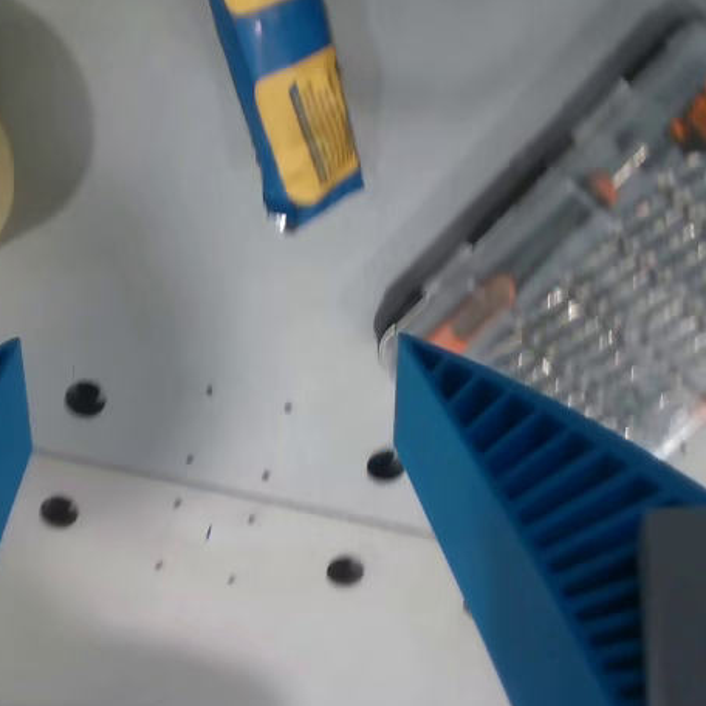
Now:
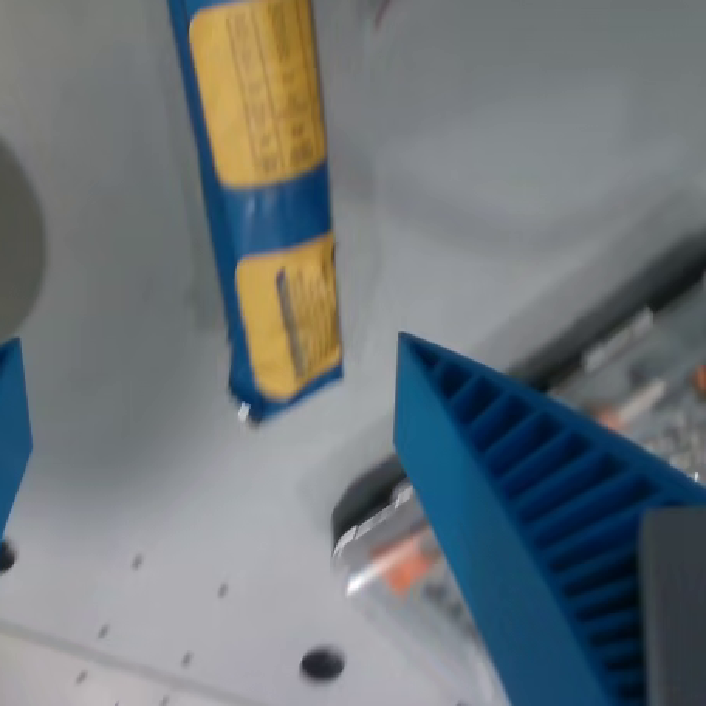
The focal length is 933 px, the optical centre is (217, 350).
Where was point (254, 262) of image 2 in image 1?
[269, 80]
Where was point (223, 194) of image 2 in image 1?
[233, 21]
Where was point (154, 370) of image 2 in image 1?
[199, 208]
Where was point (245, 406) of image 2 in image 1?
[281, 216]
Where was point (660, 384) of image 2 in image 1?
[643, 147]
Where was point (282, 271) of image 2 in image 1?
[294, 84]
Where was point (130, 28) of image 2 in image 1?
out of view
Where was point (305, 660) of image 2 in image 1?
[370, 463]
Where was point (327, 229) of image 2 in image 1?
[328, 41]
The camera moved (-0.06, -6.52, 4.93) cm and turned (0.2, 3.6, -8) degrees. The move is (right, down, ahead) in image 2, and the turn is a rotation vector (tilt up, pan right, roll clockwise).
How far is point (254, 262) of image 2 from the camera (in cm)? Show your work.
Match in image 1: (269, 80)
Lens distortion: small
Without the rotation = (269, 80) rotated by (-0.2, -3.6, 8) degrees = (247, 90)
Disparity in y = 90 - 262 = -172 px
Pixels from centre = 90 - 350 = -260 px
Depth = (focal length * move down - pixels from centre * move ahead) / disparity = (933 * (-6.52) - (-260) * 4.93) / (-172) = (-6083.16 - (-1281.8)) / (-172) = -4801.36 / (-172) = 27.9 cm
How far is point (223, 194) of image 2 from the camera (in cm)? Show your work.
Match in image 1: (233, 21)
Lens distortion: small
Without the rotation = (233, 21) rotated by (-0.2, -3.6, 8) degrees = (220, 26)
Disparity in y = 26 - 194 = -168 px
Pixels from centre = 26 - 350 = -324 px
Depth = (focal length * move down - pixels from centre * move ahead) / disparity = (933 * (-6.52) - (-324) * 4.93) / (-168) = (-6083.16 - (-1597.32)) / (-168) = -4485.84 / (-168) = 26.7 cm
